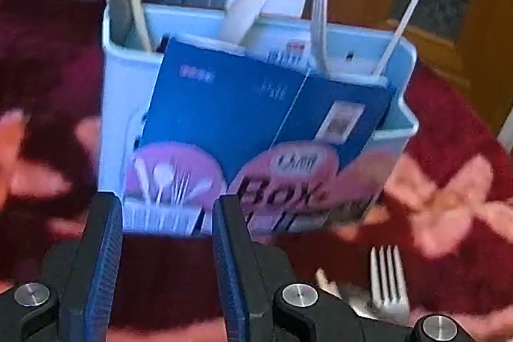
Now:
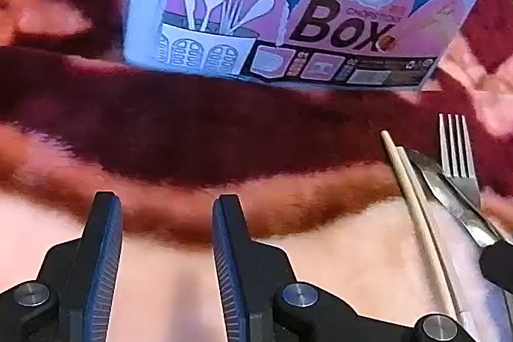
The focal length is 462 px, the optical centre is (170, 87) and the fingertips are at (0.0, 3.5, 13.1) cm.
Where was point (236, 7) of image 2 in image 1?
[182, 186]
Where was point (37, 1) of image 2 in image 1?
[25, 166]
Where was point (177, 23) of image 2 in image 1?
[136, 199]
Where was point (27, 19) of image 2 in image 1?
[17, 182]
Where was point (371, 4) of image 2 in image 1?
[297, 174]
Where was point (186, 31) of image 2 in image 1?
[144, 205]
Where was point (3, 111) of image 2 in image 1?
[1, 270]
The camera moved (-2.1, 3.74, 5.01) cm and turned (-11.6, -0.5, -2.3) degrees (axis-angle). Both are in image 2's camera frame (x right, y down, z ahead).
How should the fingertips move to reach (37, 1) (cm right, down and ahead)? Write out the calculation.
In image 1: (25, 166)
Lens distortion: too large to triangulate
Estimated depth ≈ 25.2 cm
Right of the camera ≈ -7.6 cm
Down from the camera ≈ -4.9 cm
Offset = (right, down, depth) - fingertips = (-7.6, -4.9, 25.2) - (0.0, 3.5, 13.1) = (-7.6, -8.4, 12.1) cm
Would closing now pinch that exact spot? no
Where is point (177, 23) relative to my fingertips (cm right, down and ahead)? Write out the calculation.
In image 1: (136, 199)
Lens distortion: small
With the camera's turn undone = (136, 199) rotated by (11.6, 0.5, 2.3) degrees = (138, 102)
Shift in y = 102 - 23 = 79 px
Pixels from centre = 102 - 87 = 15 px
Depth = (focal length * move down - pixels from centre * move ahead) / shift = (462 * 3.74 - 15 * 5.01) / 79 = (1727.88 - 75.15) / 79 = 1652.73 / 79 = 20.9 cm
Right of the camera = (x - centre x) * depth / focal length = (177 - 170) * 20.9 / 462 = 0.3 cm
Down from the camera = (y - centre y) * depth / focal length = (23 - 87) * 20.9 / 462 = -2.9 cm
Offset = (right, down, depth) - fingertips = (0.3, -2.9, 20.9) - (0.0, 3.5, 13.1) = (0.3, -6.4, 7.8) cm
Would closing now pinch that exact spot? no
